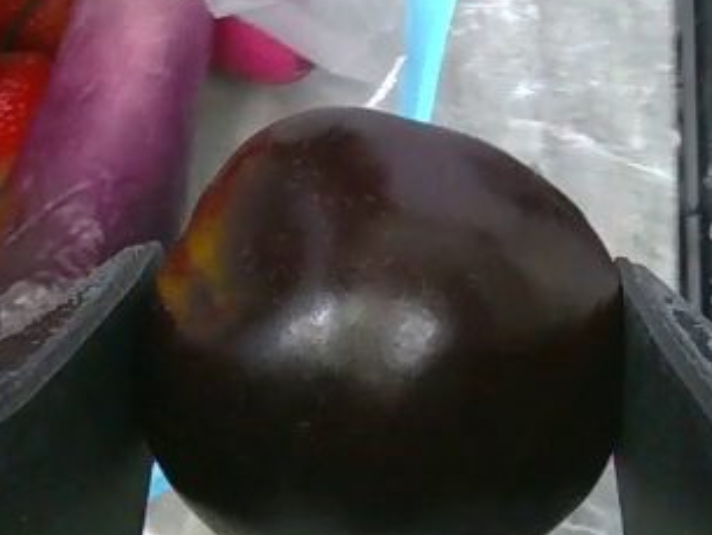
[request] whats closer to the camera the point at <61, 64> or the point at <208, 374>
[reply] point at <208, 374>
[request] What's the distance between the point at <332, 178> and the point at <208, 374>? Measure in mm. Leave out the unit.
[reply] 27
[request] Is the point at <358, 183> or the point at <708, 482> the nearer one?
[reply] point at <708, 482>
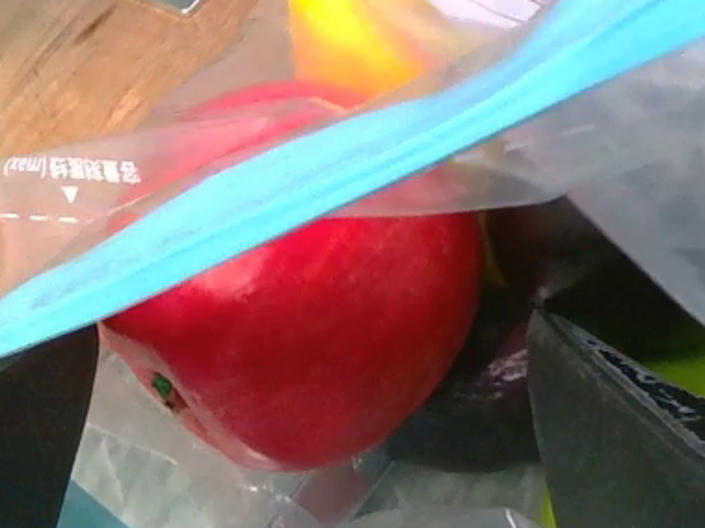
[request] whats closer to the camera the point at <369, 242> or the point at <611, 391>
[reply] point at <611, 391>
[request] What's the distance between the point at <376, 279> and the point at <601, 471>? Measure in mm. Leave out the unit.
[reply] 54
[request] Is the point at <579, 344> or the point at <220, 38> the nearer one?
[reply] point at <579, 344>
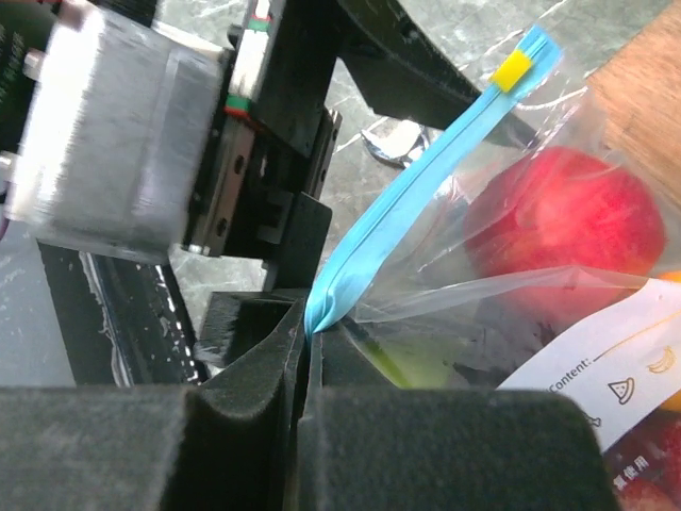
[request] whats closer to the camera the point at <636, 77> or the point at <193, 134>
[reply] point at <193, 134>
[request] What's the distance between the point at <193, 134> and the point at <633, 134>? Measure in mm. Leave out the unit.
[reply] 254
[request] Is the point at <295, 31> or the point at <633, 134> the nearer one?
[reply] point at <295, 31>
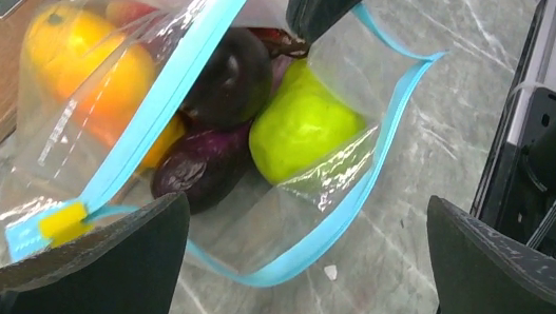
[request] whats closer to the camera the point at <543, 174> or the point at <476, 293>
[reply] point at <476, 293>
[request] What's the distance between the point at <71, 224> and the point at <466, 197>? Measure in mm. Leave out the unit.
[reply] 281
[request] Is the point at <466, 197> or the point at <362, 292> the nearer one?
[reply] point at <362, 292>
